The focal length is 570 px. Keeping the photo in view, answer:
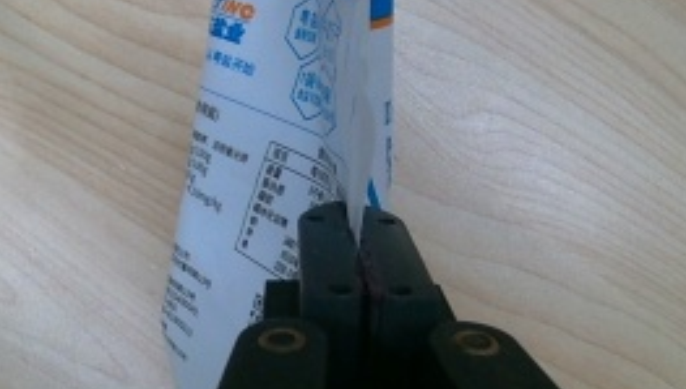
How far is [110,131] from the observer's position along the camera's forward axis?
0.200 meters

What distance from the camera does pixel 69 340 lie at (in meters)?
0.195

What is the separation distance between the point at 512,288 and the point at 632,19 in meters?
0.114

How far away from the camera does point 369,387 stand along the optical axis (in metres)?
0.082

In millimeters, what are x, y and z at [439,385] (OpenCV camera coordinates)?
(12, 24, 70)

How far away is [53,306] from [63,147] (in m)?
0.057

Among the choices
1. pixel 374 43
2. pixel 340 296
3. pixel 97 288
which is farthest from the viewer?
pixel 97 288

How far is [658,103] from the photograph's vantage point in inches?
9.16

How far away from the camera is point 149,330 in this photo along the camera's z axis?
199 mm

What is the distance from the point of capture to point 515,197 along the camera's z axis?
8.76 inches

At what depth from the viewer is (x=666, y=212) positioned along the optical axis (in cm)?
23.2

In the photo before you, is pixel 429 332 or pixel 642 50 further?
pixel 642 50

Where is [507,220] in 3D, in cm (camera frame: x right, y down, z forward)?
(6.2, 1.0, 22.2)

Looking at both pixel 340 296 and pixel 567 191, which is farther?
pixel 567 191

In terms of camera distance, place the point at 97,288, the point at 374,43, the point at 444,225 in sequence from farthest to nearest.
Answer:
the point at 444,225, the point at 97,288, the point at 374,43

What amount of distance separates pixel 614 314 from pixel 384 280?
6.96 inches

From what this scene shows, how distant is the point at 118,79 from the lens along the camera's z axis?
0.201 m

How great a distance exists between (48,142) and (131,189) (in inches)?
1.33

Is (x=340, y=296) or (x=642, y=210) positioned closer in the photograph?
(x=340, y=296)

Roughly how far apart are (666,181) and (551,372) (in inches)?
3.43

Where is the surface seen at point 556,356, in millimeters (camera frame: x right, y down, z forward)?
(83, 63, 223)

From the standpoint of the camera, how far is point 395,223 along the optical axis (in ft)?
0.380

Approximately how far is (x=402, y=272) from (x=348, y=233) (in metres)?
0.022
